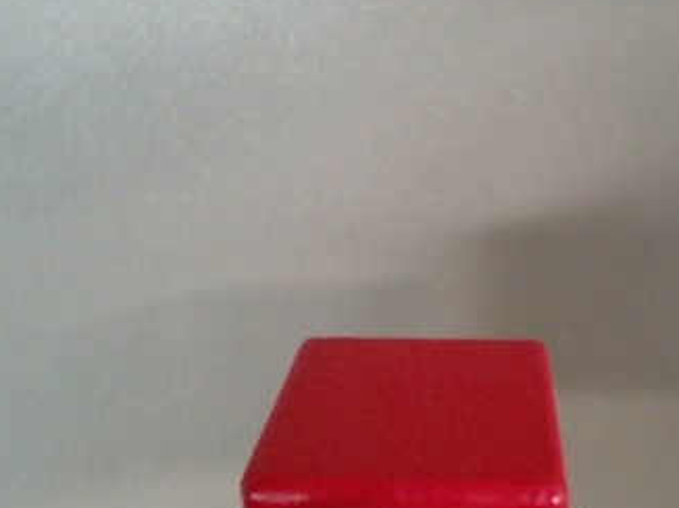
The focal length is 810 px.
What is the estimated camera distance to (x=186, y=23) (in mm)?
214

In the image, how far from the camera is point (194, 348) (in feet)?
0.826

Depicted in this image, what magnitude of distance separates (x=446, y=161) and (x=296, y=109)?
4.1 centimetres

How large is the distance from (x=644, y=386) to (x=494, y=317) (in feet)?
0.159

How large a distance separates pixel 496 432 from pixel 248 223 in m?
0.122

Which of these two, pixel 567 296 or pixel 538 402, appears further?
pixel 567 296

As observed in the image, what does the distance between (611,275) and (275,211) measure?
0.307 ft

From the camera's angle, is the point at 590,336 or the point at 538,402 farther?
the point at 590,336

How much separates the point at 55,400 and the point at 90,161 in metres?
0.083

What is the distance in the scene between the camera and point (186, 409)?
0.261 metres

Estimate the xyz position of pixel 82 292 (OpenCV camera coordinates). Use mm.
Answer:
(-75, 12, 253)

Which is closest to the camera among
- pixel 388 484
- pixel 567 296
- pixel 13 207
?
pixel 388 484

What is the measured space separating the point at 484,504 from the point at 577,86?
119 mm

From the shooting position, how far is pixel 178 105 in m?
0.223

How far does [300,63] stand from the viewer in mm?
211

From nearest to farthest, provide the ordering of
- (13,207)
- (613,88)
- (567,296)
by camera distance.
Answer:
(613,88) < (567,296) < (13,207)

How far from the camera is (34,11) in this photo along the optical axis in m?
0.223

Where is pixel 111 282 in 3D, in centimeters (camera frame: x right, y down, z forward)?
(-6.6, 0.9, 25.0)

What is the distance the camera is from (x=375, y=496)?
0.118 m

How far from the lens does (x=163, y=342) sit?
254mm

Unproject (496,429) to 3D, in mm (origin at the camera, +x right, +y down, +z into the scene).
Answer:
(25, 28, 127)

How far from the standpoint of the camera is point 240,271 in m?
0.238

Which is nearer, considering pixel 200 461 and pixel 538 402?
pixel 538 402
